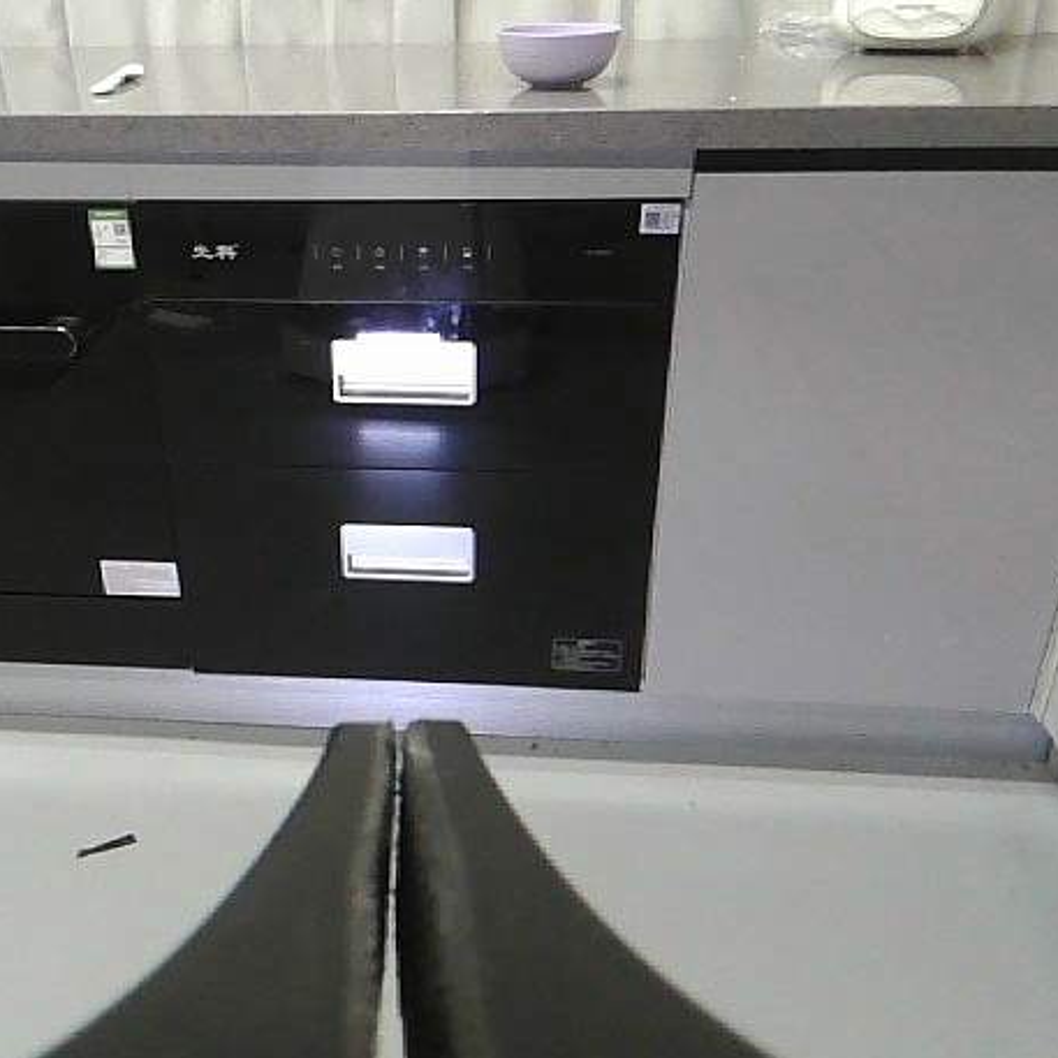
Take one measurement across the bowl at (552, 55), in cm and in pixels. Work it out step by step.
Actual span ~ 11.2 cm
Endpoints: (503, 55), (610, 55)
Apparent span = 610 - 503 = 107 px
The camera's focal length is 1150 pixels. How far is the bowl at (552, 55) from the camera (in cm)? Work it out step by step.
Distance = focal length * actual span / apparent span = 1150 * 11.2 / 107 = 120.4 cm
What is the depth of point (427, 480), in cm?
136.1
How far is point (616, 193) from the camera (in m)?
1.181
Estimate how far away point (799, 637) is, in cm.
140.3
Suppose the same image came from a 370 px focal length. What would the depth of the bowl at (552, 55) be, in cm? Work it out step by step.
Distance = focal length * actual span / apparent span = 370 * 11.2 / 107 = 38.7 cm
